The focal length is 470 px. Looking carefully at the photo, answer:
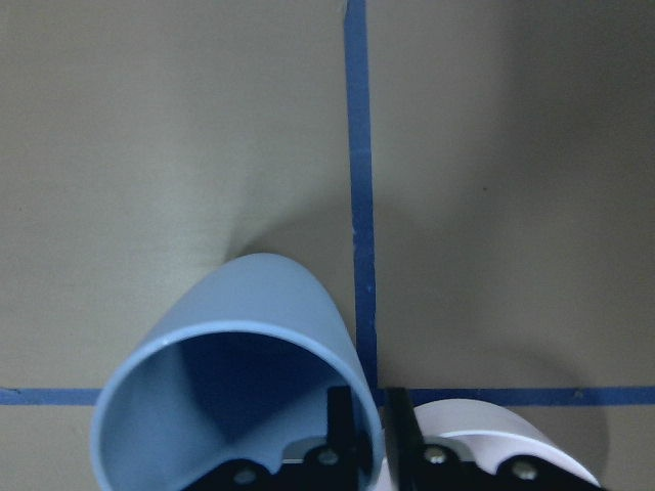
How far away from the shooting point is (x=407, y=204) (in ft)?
0.71

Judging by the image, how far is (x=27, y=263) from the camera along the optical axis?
0.24 metres

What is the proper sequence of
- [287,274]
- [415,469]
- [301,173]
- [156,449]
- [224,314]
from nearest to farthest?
1. [415,469]
2. [224,314]
3. [156,449]
4. [287,274]
5. [301,173]

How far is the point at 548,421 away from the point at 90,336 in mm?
234

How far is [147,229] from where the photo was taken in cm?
22.8

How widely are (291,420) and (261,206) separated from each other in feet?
0.32

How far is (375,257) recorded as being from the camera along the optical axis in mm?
222

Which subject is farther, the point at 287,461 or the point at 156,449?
the point at 156,449

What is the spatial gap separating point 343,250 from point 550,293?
0.320 feet

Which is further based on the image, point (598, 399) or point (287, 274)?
point (598, 399)

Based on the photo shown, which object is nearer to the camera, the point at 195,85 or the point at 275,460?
the point at 275,460

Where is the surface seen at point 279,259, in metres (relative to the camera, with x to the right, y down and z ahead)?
(-0.023, 0.005, 0.216)

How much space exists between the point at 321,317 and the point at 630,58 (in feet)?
0.55

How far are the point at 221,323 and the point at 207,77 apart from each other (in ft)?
0.42

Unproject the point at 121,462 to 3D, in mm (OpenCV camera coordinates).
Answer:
(-63, 65, 144)

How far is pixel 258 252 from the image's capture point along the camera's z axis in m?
0.23

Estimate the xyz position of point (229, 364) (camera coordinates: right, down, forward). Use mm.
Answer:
(-47, 55, 222)

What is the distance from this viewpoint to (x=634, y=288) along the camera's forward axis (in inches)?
8.49

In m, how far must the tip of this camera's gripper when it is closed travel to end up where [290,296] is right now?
0.05

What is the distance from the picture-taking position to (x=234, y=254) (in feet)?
0.75

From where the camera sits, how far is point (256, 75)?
208mm

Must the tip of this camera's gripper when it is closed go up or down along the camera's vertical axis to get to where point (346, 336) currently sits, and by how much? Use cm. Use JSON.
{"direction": "up", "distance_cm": 2.5}

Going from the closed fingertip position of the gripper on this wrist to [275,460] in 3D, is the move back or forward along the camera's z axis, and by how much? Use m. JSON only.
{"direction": "forward", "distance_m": 0.020}

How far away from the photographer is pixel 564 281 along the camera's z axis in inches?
8.57

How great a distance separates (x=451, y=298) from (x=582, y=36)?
12.4 centimetres

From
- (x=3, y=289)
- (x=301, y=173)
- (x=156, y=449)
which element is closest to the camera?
(x=156, y=449)

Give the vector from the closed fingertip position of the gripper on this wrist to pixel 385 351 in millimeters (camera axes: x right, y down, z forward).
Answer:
(14, -7, 72)
